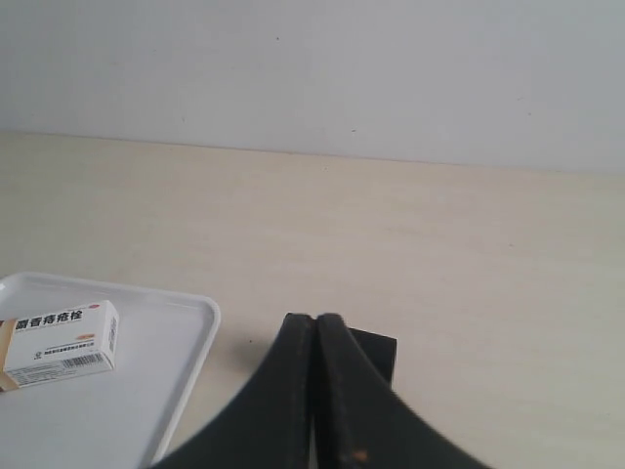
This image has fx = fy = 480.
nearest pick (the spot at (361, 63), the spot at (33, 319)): the spot at (33, 319)
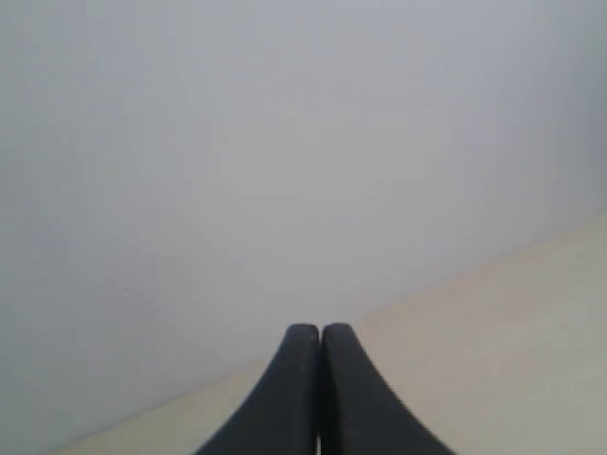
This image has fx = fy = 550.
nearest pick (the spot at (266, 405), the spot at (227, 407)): the spot at (266, 405)
